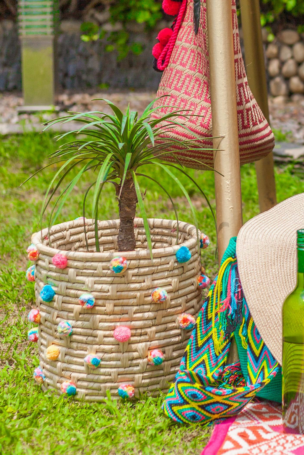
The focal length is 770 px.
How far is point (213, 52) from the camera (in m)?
1.383
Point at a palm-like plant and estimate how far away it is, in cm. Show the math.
Position in the image: (118, 163)
Edges: (44, 198), (188, 130)
Span in the image = sqrt((188 - 44)^2 + (198 - 130)^2) = 159 px
True span: about 27.5 cm
Depth = focal length * true span / span in the image = 770 * 27.5 / 159 = 133.2 cm
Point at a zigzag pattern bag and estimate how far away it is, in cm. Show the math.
Position in the image: (211, 355)
Edges: (209, 421), (236, 238)
Span in the image = sqrt((236 - 209)^2 + (421 - 238)^2) = 185 px
True span: about 31.1 cm
Depth = focal length * true span / span in the image = 770 * 31.1 / 185 = 129.4 cm
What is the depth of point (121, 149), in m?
1.317
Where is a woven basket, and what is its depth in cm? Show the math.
Position in the image: (115, 305)
Edges: (88, 400), (141, 220)
Span in the image = sqrt((141 - 88)^2 + (400 - 220)^2) = 188 px
True span: about 31.8 cm
Depth = focal length * true span / span in the image = 770 * 31.8 / 188 = 130.2 cm
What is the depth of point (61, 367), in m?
1.320
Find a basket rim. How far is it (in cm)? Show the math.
Position in the image: (115, 254)
Edges: (31, 241), (199, 237)
Span in the image = sqrt((199 - 31)^2 + (241 - 237)^2) = 168 px
True span: about 29.3 cm
Depth = focal length * true span / span in the image = 770 * 29.3 / 168 = 134.3 cm
